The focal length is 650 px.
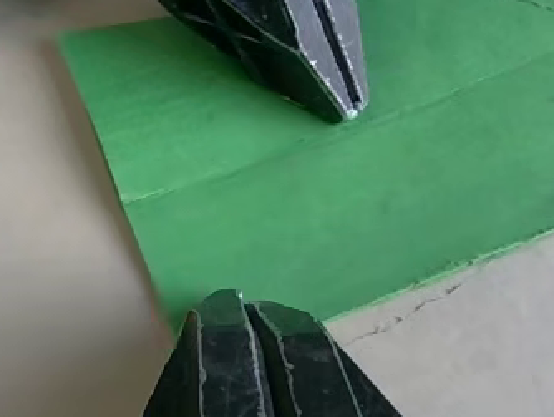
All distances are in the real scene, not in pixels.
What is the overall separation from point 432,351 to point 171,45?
8.0cm

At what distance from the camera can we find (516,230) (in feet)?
0.396

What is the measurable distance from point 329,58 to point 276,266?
0.038 m

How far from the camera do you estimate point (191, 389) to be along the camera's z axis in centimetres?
6.9

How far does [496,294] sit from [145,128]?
0.071 meters

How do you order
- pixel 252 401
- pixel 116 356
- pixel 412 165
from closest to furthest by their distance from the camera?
pixel 252 401, pixel 116 356, pixel 412 165

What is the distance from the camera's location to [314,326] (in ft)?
0.268

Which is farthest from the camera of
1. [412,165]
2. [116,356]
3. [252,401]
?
[412,165]

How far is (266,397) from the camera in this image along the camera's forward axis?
0.070 m

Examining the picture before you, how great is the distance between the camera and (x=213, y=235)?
117mm

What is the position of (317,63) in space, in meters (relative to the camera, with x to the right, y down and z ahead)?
(0.007, -0.026, 0.118)

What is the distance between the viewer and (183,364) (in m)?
0.074

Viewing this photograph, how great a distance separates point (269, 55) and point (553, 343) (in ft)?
0.227

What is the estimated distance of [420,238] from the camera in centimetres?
11.9

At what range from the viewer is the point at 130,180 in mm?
121

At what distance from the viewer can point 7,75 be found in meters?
0.132

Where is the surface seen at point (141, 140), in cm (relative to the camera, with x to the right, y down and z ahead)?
(-2.7, -1.3, 12.6)

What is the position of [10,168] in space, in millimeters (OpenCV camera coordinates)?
(-51, -8, 121)

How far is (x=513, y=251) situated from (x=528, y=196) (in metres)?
0.012

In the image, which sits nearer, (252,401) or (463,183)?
(252,401)

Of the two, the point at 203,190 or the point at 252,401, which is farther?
the point at 203,190
